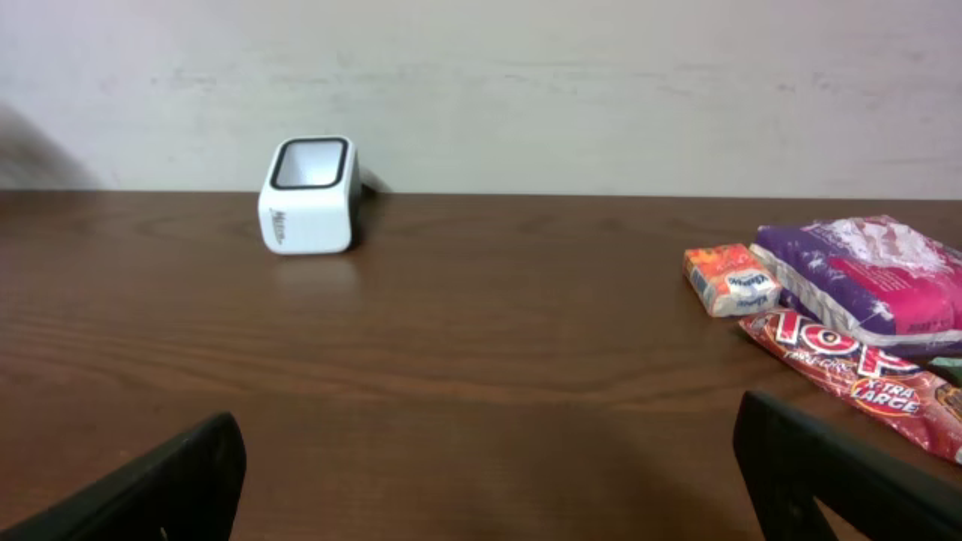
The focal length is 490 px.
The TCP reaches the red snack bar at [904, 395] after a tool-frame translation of 26 centimeters right, 12 centimeters down and 17 centimeters forward.
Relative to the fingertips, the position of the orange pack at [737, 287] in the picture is higher.
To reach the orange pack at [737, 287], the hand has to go right.
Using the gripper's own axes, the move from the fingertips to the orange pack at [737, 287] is 20 centimeters right, 10 centimeters down and 27 centimeters forward.
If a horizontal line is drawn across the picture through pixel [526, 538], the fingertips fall above it.
